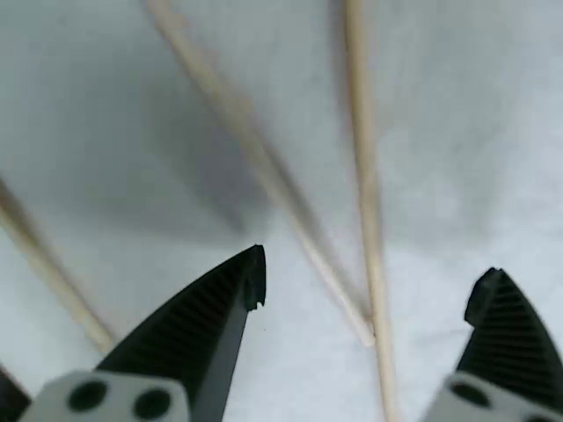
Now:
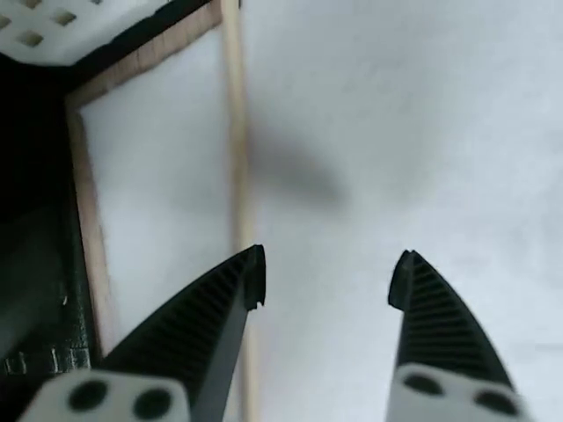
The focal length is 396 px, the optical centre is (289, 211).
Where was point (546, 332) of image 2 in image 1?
[443, 308]
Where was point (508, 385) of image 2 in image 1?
on the gripper
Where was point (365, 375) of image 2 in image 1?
[264, 379]
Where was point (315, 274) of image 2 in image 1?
hidden
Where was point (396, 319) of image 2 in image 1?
[274, 326]
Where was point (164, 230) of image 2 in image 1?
[16, 305]
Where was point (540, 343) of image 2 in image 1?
[440, 319]
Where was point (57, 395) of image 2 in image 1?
on the gripper
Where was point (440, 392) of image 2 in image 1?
on the gripper
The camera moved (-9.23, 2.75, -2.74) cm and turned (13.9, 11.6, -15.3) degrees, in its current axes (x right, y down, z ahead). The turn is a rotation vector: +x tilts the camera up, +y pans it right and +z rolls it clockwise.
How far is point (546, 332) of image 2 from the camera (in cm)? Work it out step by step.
Same point in image 1: (443, 308)
Lens distortion: small
With the camera's turn undone = (443, 308) rotated by (-13.9, -11.6, 15.3) degrees = (323, 440)
Shift in x = 323 - 546 = -223 px
Pixels from centre = 323 - 289 = 34 px
Depth = (focal length × move right - pixels from centre × move ahead) / shift = (396 × (-9.23) - 34 × (-2.74)) / (-223) = (-3655.08 - (-93.16)) / (-223) = -3561.92 / (-223) = 16.0 cm
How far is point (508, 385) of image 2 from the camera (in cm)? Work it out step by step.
Same point in image 1: it moves with the camera, so can't triangulate
Estimated depth ≈ 7.9 cm
